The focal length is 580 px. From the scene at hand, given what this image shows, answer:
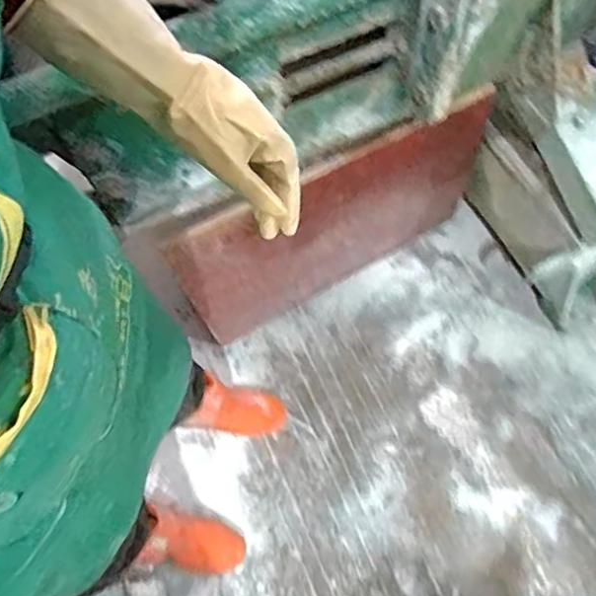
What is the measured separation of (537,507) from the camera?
3.330 ft

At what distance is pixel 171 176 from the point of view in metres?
0.722

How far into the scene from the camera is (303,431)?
112.2cm

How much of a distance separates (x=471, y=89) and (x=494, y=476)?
2.273 feet

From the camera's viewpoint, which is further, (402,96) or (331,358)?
(331,358)

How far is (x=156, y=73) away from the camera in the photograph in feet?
1.372

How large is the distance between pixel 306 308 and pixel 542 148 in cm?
55.0

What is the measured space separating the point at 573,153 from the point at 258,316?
0.645 meters

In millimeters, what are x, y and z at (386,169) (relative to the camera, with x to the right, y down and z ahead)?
(152, -218, 964)

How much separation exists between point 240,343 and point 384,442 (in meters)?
0.350

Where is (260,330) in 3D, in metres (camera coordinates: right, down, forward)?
(-0.073, 0.066, 1.193)

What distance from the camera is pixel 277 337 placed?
1.190 m

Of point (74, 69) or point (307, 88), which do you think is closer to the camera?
point (74, 69)

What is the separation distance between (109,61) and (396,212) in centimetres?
74.2

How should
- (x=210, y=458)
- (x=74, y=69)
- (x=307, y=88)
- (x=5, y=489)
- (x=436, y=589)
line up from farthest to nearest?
(x=210, y=458), (x=436, y=589), (x=307, y=88), (x=74, y=69), (x=5, y=489)

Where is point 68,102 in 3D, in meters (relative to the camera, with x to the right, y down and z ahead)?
(-0.220, -0.190, 0.585)

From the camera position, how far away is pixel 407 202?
1066mm

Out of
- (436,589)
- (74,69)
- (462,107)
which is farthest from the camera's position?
(436,589)

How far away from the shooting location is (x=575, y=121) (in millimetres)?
906

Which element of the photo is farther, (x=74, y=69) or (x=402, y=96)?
(x=402, y=96)

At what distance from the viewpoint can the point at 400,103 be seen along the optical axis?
0.819m

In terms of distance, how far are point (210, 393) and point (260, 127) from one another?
24.71 inches

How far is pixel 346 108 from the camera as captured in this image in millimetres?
787
